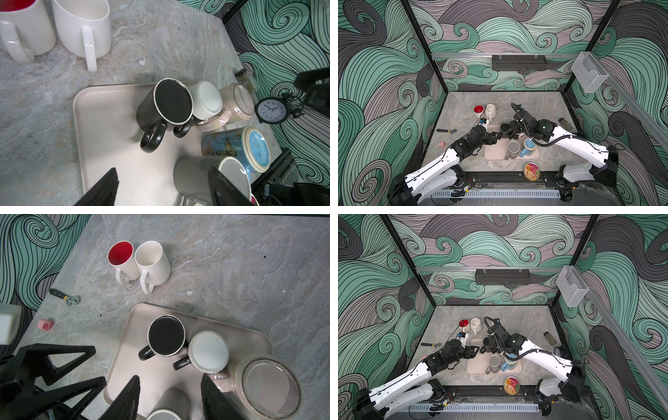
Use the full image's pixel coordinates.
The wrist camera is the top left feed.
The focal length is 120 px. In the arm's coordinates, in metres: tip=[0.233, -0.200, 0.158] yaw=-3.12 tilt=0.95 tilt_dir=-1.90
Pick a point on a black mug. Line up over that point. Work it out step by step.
Black mug: at (173, 101)
Spot straight below the gripper: (127, 165)
Error right in the picture ≈ 0.048 m
Error up in the picture ≈ 0.092 m
Picture right, in the arm's axes = (cos(yaw), sin(yaw)) = (cos(-3.12), sin(-3.12)) = (-1.000, -0.022)
Picture up, in the arm's axes = (-sin(yaw), cos(yaw)) = (0.022, -1.000)
Move = error right × picture right + error up × picture up = 0.048 × (-1.000, -0.022) + 0.092 × (0.022, -1.000) = (-0.046, -0.093) m
New position = tip + move = (0.233, -0.200) + (-0.046, -0.093) = (0.187, -0.293) m
Length of the move = √((-0.046)² + (-0.093)²) = 0.104 m
Lined up already (within 0.02 m)? 0.104 ≥ 0.02, so no
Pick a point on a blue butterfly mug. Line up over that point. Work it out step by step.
Blue butterfly mug: at (235, 148)
Spot straight below the gripper: (127, 165)
Error right in the picture ≈ 0.193 m
Error up in the picture ≈ 0.027 m
Picture right, in the arm's axes = (cos(yaw), sin(yaw)) = (cos(-3.12), sin(-3.12)) = (-1.000, -0.022)
Picture up, in the arm's axes = (-sin(yaw), cos(yaw)) = (0.022, -1.000)
Move = error right × picture right + error up × picture up = 0.193 × (-1.000, -0.022) + 0.027 × (0.022, -1.000) = (-0.192, -0.031) m
New position = tip + move = (0.233, -0.200) + (-0.192, -0.031) = (0.041, -0.231) m
Length of the move = √((-0.192)² + (-0.031)²) = 0.194 m
Lined up already (within 0.02 m)? 0.194 ≥ 0.02, so no
